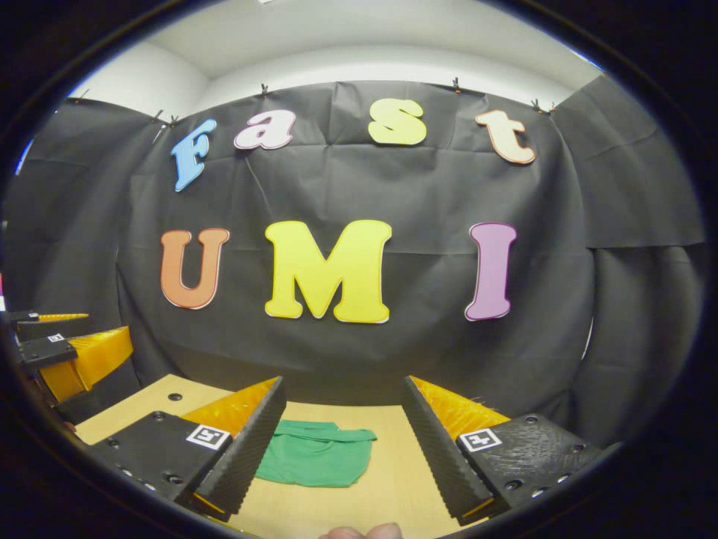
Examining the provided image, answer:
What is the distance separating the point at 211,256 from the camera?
2.130 feet

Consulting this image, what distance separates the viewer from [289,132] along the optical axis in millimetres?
714

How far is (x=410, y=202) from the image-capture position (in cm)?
67.1

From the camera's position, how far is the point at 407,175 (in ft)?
2.263

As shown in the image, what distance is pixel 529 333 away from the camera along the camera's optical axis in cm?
60.7

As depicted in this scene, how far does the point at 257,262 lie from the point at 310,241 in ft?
0.561

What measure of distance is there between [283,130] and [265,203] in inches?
14.04

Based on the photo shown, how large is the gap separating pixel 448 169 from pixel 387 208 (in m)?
0.277

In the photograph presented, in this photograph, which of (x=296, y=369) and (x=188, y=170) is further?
(x=188, y=170)

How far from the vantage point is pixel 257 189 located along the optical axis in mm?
676

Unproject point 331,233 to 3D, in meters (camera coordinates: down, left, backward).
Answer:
(-0.113, 0.076, -0.659)

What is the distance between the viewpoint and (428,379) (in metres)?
0.645

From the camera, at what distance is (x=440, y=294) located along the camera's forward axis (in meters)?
0.625

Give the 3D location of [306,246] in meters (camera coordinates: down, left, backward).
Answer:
(-0.073, 0.147, -0.654)

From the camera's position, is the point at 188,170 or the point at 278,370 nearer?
the point at 278,370

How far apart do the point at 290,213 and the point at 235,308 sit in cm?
35.9

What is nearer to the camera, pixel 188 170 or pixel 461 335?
pixel 461 335
